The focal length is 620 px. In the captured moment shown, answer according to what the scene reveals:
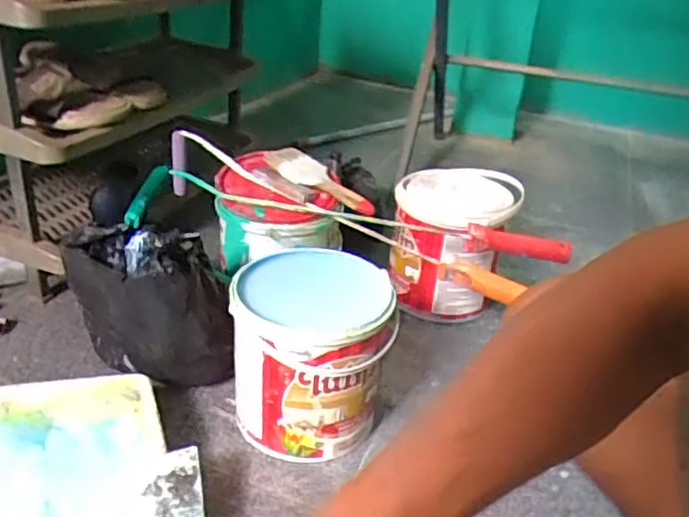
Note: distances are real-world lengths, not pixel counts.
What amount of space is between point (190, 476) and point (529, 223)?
0.97 meters

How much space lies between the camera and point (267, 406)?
0.69 m

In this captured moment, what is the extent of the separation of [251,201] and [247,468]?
0.36 meters

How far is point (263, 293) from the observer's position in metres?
0.68

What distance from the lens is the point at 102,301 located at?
75.0 cm

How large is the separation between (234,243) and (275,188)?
0.325 feet

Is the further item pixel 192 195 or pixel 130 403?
pixel 192 195

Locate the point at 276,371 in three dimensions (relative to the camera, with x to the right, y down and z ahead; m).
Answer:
(-0.073, 0.121, 0.656)

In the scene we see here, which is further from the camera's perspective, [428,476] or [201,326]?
[201,326]

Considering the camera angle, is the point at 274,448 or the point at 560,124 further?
the point at 560,124

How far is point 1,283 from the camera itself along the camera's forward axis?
3.208ft

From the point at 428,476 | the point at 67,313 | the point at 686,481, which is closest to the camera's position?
the point at 428,476

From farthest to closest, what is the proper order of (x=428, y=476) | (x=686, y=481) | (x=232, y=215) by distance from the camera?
(x=232, y=215) → (x=686, y=481) → (x=428, y=476)

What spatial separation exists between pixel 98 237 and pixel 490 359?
2.193ft

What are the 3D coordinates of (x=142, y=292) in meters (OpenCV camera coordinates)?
(-0.228, 0.038, 0.695)

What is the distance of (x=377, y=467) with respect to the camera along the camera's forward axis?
29.1 cm

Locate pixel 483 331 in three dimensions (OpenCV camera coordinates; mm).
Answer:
(223, 116, 987)

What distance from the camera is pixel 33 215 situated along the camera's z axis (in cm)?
89.3

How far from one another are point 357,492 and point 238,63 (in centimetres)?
125.6

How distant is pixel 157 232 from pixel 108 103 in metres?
0.23

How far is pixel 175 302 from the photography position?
2.270 ft

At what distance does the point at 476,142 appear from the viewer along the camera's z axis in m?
1.82

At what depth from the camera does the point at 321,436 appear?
0.70 m
